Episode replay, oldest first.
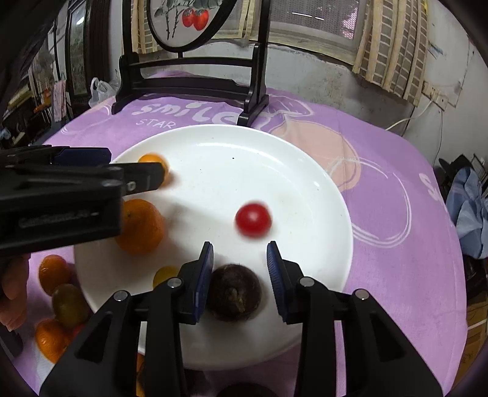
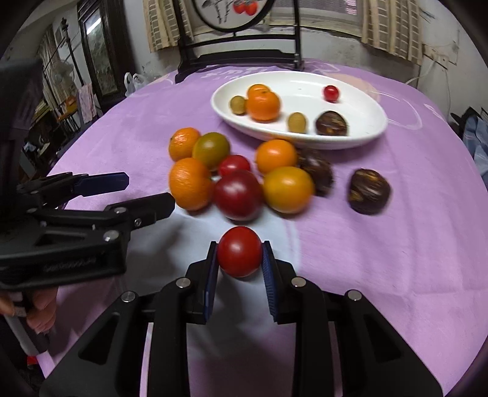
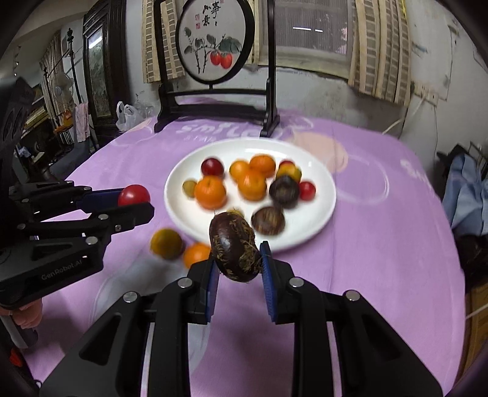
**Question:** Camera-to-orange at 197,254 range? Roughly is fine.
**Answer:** 189 mm

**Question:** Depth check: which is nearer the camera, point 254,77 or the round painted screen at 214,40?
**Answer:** The round painted screen at 214,40

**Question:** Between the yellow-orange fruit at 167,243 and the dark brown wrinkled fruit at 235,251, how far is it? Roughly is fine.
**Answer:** 136 mm

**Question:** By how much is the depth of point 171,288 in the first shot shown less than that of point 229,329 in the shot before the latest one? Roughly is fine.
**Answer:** 30 mm

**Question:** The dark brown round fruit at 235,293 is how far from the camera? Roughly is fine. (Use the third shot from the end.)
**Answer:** 109 mm

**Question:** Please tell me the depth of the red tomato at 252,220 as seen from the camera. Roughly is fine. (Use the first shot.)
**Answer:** 145 mm

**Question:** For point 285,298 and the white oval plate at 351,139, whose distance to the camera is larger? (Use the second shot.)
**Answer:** The white oval plate at 351,139

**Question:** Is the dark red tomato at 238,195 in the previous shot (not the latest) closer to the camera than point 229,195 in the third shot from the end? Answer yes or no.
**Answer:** Yes

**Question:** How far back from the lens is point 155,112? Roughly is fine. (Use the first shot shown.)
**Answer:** 314 mm

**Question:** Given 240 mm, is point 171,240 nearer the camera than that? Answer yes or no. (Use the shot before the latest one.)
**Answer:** Yes

